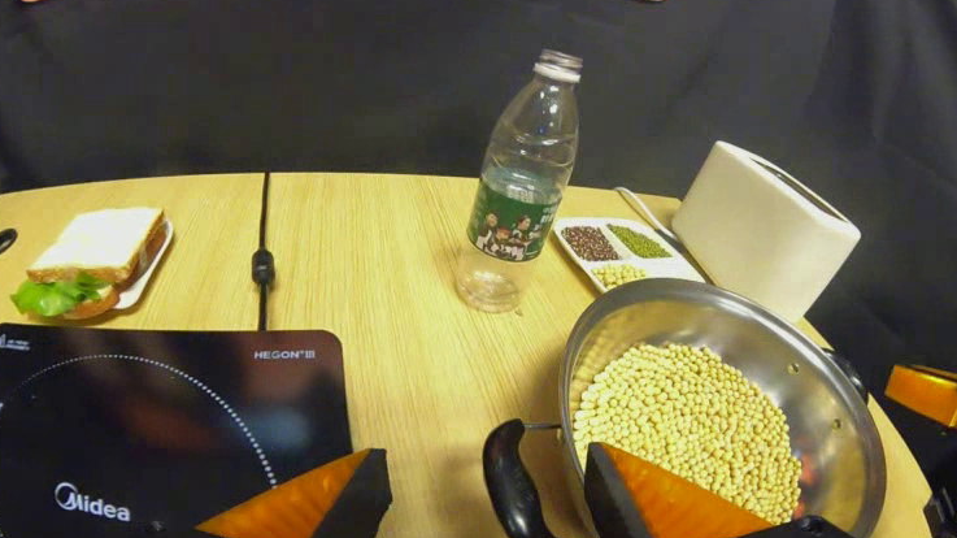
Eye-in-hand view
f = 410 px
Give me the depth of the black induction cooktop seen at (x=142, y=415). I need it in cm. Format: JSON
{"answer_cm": 15.2}
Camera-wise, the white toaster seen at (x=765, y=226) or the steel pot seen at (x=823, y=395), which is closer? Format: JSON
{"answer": "steel pot"}
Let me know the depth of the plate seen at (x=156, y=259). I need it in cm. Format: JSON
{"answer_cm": 28.6}
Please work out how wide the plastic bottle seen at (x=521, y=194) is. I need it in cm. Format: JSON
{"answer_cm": 6.1}
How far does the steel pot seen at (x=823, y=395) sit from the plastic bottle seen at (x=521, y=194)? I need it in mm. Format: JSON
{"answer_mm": 329}
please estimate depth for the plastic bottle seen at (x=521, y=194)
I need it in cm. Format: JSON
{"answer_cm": 28.5}
